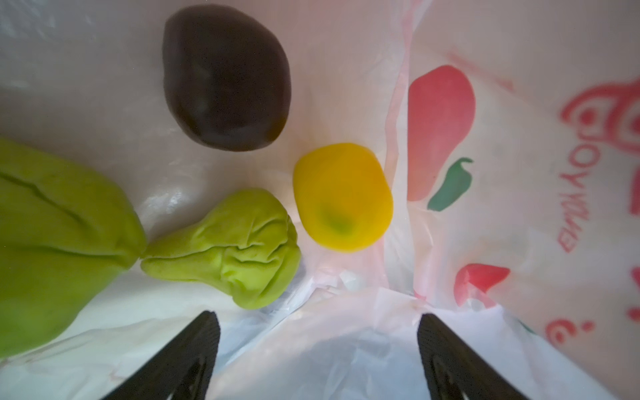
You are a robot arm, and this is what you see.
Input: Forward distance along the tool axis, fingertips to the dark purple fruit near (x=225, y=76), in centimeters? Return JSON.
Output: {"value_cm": 3.9}
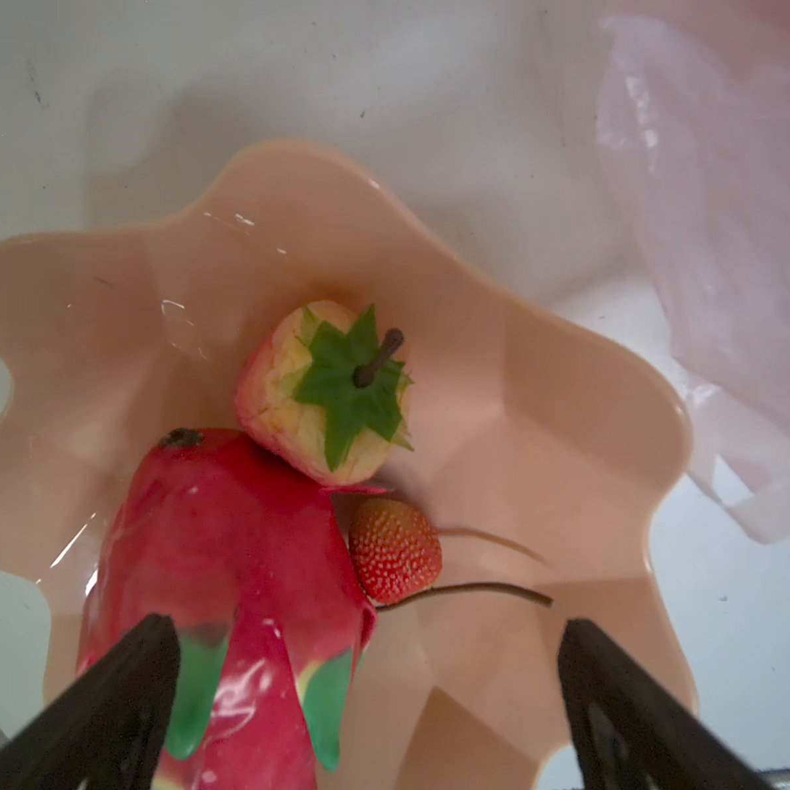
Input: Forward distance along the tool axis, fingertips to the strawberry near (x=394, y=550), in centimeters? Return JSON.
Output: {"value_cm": 6.0}
